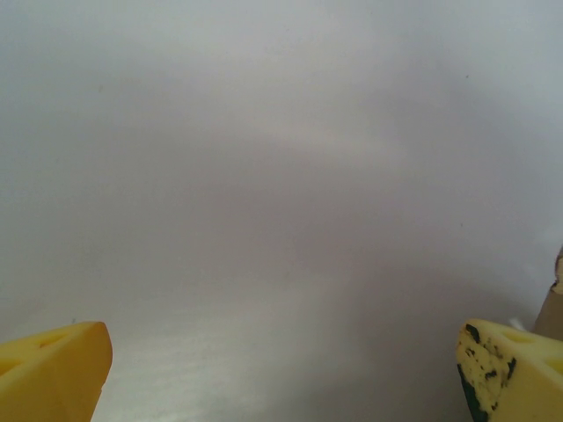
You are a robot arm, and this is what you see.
What distance separates the surface at (x=510, y=278) from the camera, in cm?
=> About 24.3 cm.
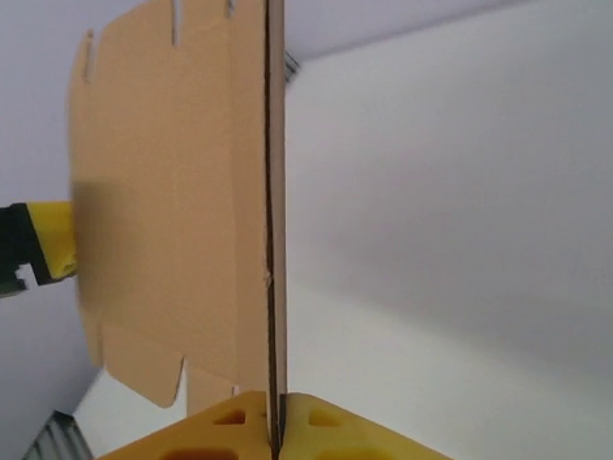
What distance separates the surface at (x=493, y=189) from the camera, in cm?
=> About 45.6 cm.
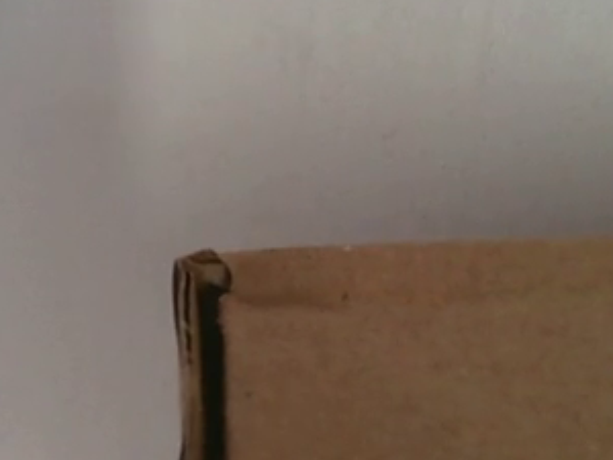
What distance separates the surface at (x=313, y=9) from the camera, in cm?
=> About 9.8 cm.
